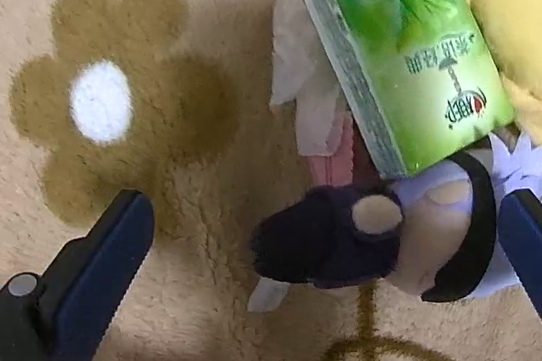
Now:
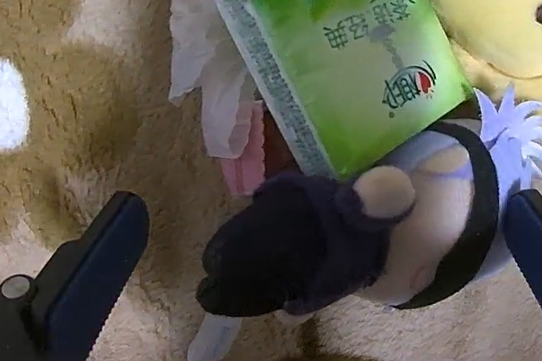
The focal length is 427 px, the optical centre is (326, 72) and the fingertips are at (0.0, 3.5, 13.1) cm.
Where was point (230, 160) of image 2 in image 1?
[322, 158]
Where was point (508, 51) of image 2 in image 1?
out of view
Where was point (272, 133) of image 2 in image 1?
[357, 137]
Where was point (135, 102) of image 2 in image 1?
[236, 107]
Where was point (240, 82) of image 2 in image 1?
[335, 95]
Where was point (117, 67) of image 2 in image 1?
[222, 77]
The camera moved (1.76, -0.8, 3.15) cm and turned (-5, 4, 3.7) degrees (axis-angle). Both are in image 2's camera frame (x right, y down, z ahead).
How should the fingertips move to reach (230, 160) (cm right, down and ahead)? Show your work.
In image 1: (322, 158)
Lens distortion: small
Corrected for the turn = (322, 158) rotated by (5, -4, -3.7) degrees = (297, 121)
Disparity in x = 297 - 230 = 67 px
Pixels from centre = 297 - 326 = -29 px
Depth = (focal length · move right - pixels from centre · move ahead) / disparity = (427 · 1.76 - (-29) · 3.15) / 67 = (751.52 - (-91.35)) / 67 = 842.87 / 67 = 12.6 cm
Right of the camera = (x - centre x) · depth / focal length = (230 - 326) · 12.6 / 427 = -2.8 cm
Down from the camera = (y - centre y) · depth / focal length = (160 - 72) · 12.6 / 427 = 2.6 cm
From the fingertips = (right, down, depth) - fingertips = (-2.8, 2.6, 12.6) - (0.0, 3.5, 13.1) = (-2.8, -0.9, -0.5) cm
Between the fingers? maybe
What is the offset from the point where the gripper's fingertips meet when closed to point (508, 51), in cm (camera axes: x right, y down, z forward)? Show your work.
In image 1: out of view, so can't triangulate
Depth by eye ≈ 11.8 cm
Right of the camera ≈ 5.4 cm
Down from the camera ≈ -0.6 cm
From the fingertips = (right, down, depth) - fingertips = (5.4, -0.6, 11.8) - (0.0, 3.5, 13.1) = (5.4, -4.1, -1.3) cm
Between the fingers? no
